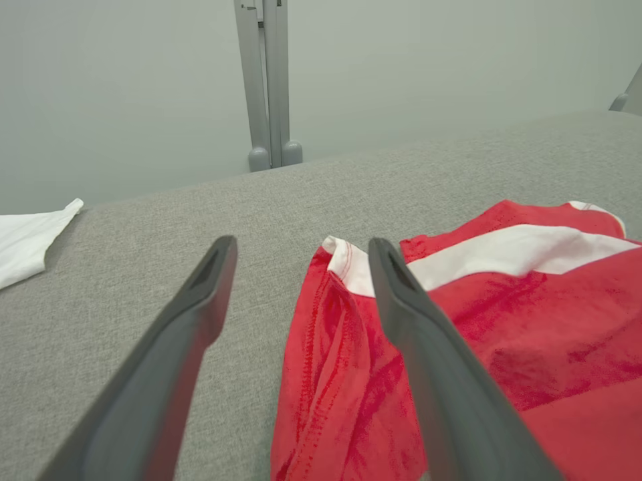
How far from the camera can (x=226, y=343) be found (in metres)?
0.180

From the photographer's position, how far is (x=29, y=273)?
208 mm

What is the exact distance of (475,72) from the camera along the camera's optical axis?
668mm

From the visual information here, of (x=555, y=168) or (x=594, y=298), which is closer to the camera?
(x=594, y=298)

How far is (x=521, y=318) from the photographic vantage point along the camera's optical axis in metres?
0.167

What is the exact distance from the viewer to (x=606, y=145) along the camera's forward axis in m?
0.383

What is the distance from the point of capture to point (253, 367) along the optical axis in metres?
0.172

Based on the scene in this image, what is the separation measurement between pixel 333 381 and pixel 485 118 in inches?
31.51

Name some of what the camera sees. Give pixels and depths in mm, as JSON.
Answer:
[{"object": "red hem", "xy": [325, 348], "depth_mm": 172}]

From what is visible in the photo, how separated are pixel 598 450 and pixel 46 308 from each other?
29.2 centimetres

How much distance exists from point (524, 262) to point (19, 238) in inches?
13.94

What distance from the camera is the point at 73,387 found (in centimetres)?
15.8

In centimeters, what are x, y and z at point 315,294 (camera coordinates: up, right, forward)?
(-3.2, -0.3, 19.9)

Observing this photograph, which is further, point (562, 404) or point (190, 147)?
point (190, 147)

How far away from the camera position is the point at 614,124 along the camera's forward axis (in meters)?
0.439

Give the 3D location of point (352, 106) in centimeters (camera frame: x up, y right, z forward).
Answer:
(25.8, 6.0, 61.9)

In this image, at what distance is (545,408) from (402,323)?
0.354 ft
